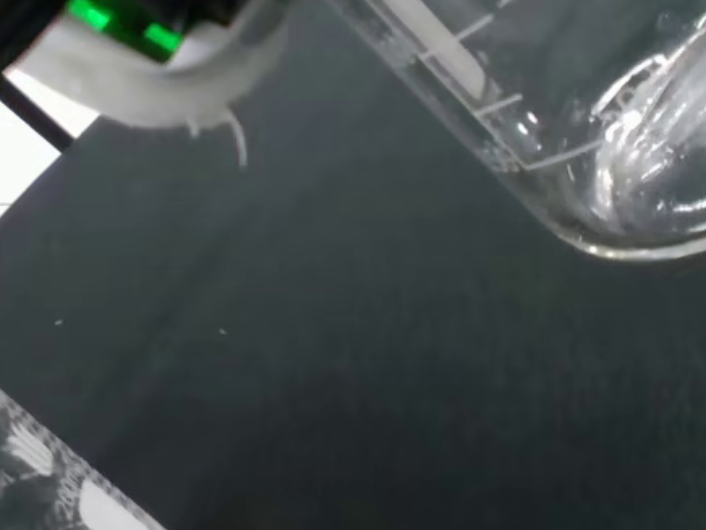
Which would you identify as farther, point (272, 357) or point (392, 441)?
point (272, 357)

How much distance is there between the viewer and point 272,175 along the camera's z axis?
0.347 meters

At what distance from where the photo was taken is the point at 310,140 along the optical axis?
0.349 m

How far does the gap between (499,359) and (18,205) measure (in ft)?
1.227

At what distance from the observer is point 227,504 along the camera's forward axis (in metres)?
0.226

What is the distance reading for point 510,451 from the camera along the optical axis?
18.6cm

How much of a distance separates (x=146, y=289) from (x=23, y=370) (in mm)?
56

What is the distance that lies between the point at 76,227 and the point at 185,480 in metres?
0.218

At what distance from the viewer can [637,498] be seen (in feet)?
0.533

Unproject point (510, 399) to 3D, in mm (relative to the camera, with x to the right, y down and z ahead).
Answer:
(31, 26, 196)

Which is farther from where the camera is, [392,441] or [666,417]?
[392,441]

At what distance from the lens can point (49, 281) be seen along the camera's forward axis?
15.91 inches

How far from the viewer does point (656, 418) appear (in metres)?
0.172

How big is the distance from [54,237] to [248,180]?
0.128m

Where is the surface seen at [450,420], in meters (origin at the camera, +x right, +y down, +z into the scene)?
(0.020, 0.031, 0.202)

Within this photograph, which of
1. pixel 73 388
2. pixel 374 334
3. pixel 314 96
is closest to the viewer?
pixel 374 334

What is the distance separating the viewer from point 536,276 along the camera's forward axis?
0.218 metres

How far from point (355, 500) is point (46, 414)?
150 mm

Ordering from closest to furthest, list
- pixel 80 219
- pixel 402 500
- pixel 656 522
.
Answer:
pixel 656 522, pixel 402 500, pixel 80 219

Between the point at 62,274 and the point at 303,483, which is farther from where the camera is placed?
the point at 62,274

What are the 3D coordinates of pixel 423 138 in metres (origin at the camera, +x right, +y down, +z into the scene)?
(0.021, -0.038, 0.299)

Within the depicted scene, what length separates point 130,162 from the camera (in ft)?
1.498

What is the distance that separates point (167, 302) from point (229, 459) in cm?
9.7
